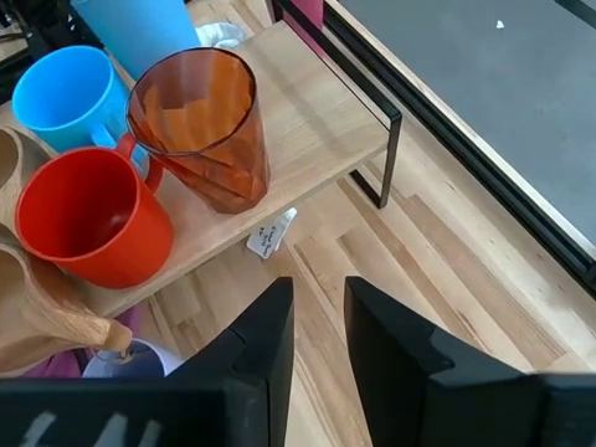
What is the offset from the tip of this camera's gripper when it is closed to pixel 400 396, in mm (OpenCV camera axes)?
(10, 11, -41)

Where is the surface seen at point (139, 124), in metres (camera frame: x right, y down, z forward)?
(-0.108, -0.067, 0.270)

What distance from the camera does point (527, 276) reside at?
0.445 m

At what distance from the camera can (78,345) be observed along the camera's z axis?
27.7 cm

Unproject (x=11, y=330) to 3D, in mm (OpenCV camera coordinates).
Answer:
(-193, 72, 262)

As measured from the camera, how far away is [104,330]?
257 mm

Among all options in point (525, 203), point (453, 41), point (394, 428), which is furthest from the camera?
point (453, 41)

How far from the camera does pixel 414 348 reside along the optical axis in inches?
2.66

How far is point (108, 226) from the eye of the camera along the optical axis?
0.343 meters

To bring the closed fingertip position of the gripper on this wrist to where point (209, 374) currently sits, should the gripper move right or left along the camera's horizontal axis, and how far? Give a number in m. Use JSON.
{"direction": "left", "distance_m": 0.020}

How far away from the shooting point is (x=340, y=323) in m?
0.449

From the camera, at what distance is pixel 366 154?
0.362 metres

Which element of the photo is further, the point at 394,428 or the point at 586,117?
the point at 586,117

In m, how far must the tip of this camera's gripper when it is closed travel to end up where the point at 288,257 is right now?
0.379

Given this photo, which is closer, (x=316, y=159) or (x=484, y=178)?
(x=316, y=159)

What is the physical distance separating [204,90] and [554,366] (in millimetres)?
421

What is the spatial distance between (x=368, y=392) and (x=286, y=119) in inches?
13.09

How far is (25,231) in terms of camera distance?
10.19 inches

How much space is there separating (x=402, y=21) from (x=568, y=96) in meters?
0.746

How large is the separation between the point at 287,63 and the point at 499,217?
298 mm

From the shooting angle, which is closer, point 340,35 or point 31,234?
point 31,234

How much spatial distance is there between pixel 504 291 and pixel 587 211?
3.842 ft

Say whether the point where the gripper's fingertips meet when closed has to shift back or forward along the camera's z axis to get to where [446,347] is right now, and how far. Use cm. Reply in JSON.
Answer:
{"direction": "back", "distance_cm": 4.1}

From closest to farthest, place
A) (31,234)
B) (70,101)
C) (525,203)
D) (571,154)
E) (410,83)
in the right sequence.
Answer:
1. (31,234)
2. (70,101)
3. (525,203)
4. (410,83)
5. (571,154)

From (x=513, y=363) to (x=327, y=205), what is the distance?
0.865ft

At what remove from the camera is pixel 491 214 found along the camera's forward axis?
47.8 centimetres

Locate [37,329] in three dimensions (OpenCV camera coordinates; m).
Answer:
(-0.174, 0.071, 0.261)
